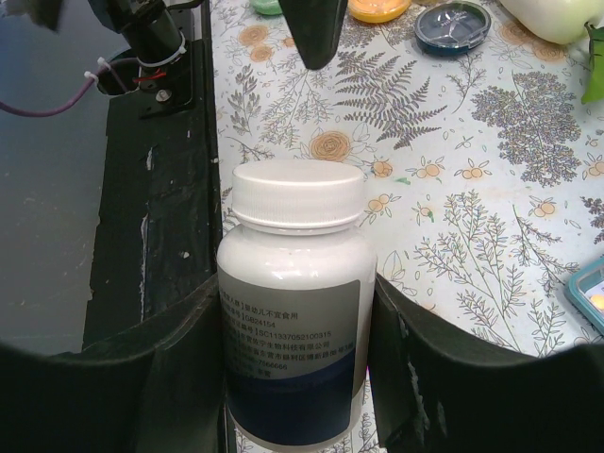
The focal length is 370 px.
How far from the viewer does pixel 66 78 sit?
1.651 feet

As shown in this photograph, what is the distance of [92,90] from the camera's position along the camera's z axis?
482 millimetres

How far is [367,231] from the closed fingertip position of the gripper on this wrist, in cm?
17.4

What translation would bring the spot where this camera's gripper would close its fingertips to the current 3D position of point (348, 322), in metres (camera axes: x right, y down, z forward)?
(0.015, 0.007, -0.043)

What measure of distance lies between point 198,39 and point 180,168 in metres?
0.209

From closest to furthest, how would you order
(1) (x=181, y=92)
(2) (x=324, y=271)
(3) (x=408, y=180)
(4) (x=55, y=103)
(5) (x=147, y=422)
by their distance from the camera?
(5) (x=147, y=422) < (2) (x=324, y=271) < (3) (x=408, y=180) < (1) (x=181, y=92) < (4) (x=55, y=103)

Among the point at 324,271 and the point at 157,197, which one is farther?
the point at 157,197

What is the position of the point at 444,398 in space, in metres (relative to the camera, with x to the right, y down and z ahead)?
(0.025, 0.029, 0.063)

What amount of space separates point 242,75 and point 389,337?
40.6cm

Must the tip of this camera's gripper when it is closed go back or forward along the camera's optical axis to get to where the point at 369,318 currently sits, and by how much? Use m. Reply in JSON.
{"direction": "back", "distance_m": 0.033}

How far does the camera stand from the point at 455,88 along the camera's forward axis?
365mm

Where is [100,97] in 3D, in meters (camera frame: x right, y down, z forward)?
(-0.259, -0.170, 0.471)

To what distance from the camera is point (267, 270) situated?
0.323 ft

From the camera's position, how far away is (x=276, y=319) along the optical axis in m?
0.100

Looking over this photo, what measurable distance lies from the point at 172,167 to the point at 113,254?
4.17 inches

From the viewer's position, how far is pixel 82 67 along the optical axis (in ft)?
1.671

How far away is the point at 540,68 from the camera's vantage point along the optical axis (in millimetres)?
356

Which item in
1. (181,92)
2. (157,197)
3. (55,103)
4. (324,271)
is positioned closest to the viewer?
(324,271)

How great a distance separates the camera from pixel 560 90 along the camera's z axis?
0.340 metres

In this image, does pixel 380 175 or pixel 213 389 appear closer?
pixel 213 389

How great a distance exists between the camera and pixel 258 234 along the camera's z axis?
103mm

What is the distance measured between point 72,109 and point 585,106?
56.9cm

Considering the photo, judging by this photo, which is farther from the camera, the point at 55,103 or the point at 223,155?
the point at 55,103

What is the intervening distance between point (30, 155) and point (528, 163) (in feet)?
1.771

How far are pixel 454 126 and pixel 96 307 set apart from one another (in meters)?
0.366

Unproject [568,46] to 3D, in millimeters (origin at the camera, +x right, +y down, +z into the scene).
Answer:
(262, -181, 361)

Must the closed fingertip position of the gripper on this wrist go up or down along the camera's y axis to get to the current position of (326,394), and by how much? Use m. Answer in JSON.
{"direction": "down", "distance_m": 0.030}
